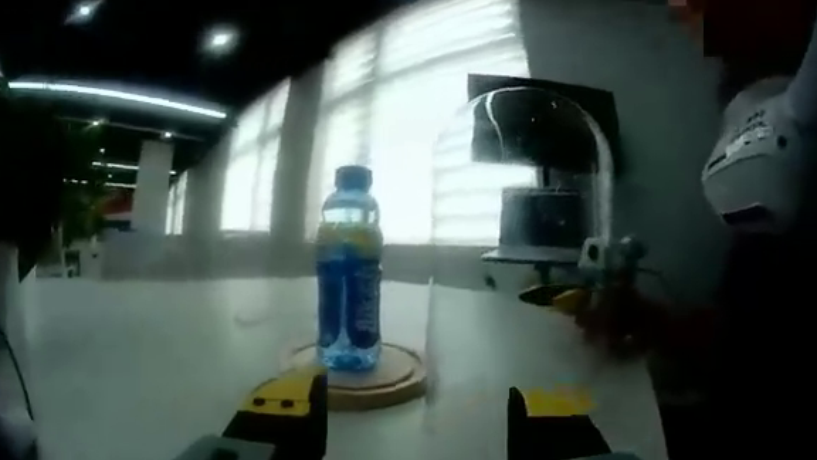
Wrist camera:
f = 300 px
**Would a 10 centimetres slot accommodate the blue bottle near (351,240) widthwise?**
Yes.

